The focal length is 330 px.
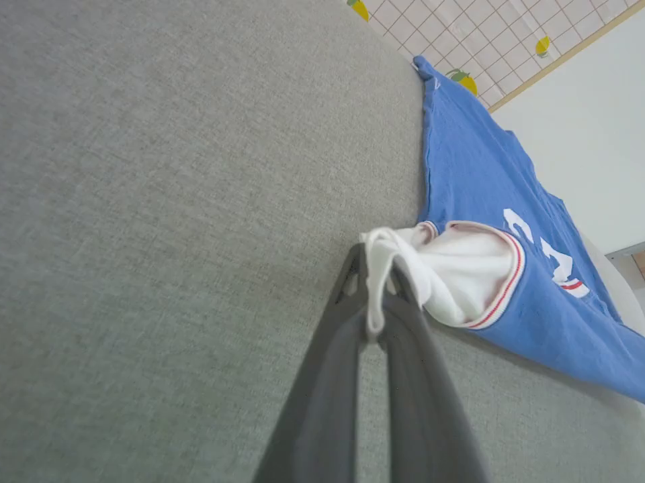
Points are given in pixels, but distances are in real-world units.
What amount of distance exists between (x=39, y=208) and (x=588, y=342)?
1.142 feet

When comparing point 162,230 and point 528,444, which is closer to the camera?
point 162,230

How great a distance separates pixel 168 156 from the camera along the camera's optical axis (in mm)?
154

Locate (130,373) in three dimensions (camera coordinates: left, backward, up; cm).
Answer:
(6.8, -12.4, -4.7)

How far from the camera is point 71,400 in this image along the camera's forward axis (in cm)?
11.4

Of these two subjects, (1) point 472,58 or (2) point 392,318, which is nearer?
(2) point 392,318

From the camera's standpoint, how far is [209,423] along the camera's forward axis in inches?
5.17

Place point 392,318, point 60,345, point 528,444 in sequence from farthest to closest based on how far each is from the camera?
point 528,444 → point 60,345 → point 392,318

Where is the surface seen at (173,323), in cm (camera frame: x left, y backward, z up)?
(5.7, -13.5, -3.2)

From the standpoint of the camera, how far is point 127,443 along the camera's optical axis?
11.8 cm

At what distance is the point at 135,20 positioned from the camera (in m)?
0.169

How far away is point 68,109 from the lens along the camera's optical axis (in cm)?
14.0

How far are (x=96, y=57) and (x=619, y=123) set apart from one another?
1.346 metres

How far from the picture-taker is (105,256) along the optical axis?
0.130 meters

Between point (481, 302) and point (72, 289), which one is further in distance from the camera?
point (481, 302)

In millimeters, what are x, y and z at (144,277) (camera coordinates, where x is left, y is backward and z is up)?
(68, -134, -14)

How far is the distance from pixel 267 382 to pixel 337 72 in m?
0.217

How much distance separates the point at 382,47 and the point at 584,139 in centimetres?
109.7

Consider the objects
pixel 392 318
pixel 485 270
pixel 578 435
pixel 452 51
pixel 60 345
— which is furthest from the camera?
pixel 452 51

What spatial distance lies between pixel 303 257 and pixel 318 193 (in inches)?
1.62

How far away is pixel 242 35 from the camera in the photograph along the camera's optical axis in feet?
0.669

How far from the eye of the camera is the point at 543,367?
0.250m

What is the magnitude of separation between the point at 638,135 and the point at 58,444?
4.810ft
